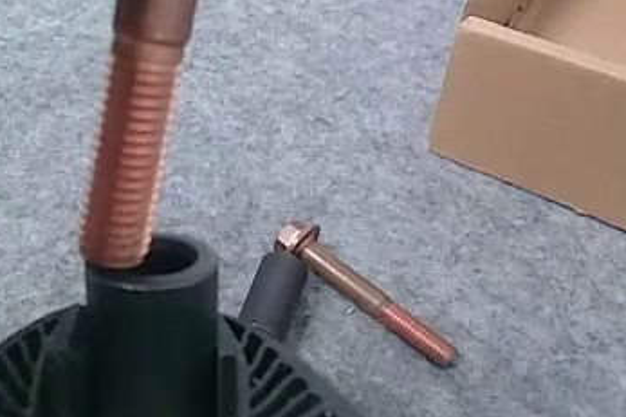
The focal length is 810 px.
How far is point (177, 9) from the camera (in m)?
0.103
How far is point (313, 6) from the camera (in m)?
0.433
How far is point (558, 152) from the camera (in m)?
0.318
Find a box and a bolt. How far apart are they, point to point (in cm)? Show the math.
Box: at (599, 89), depth ≈ 29.1 cm
Bolt: at (298, 237), depth ≈ 30.2 cm
Gap in the image plane ≈ 11.9 cm
Depth gap = 30.2 − 29.1 = 1.1 cm
Straight-line distance = √(gap in the image plane² + depth gap²) = √(11.9² + 1.1²) = 12.0 cm
